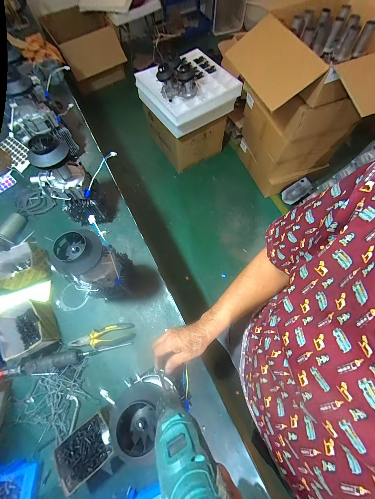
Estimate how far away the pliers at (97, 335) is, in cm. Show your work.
Edge pixels: (67, 344), (134, 329)
Actual span parallel to the image plane ≈ 22.3 cm
Apparent span = √((134 - 67)² + (344 - 329)²) = 69 px
Focal length ≈ 200 px
Depth = focal length × actual span / apparent span = 200 × 22.3 / 69 = 64.6 cm
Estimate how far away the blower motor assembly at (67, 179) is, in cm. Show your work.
Edge pixels: (35, 136), (103, 223)
Actual span parallel to the image plane ≈ 37.2 cm
Apparent span = √((103 - 35)² + (223 - 136)²) = 110 px
Depth = focal length × actual span / apparent span = 200 × 37.2 / 110 = 67.6 cm
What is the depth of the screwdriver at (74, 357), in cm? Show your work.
Edge pixels: (9, 376), (131, 341)
Actual span parallel to the image plane ≈ 38.4 cm
Apparent span = √((131 - 9)² + (376 - 341)²) = 127 px
Depth = focal length × actual span / apparent span = 200 × 38.4 / 127 = 60.5 cm
